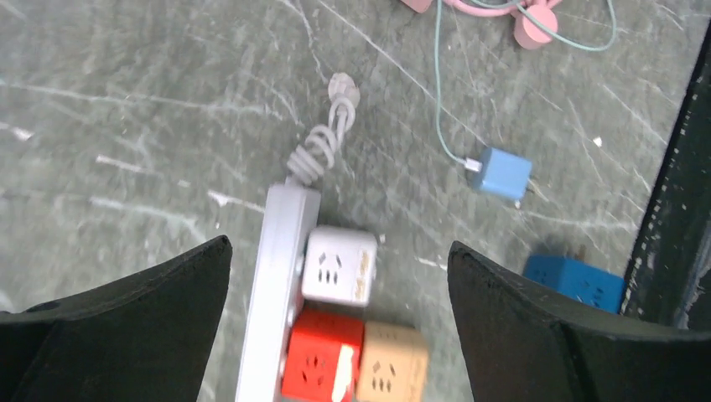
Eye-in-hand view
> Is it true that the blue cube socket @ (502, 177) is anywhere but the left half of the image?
yes
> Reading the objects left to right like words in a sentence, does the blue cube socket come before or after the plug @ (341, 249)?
after
